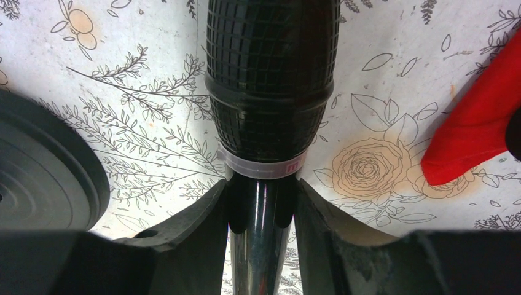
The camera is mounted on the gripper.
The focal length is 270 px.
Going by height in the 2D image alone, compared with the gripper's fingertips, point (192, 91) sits higher.
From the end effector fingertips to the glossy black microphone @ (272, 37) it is 3.4 in.
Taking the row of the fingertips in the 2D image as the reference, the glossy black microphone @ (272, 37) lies above it.
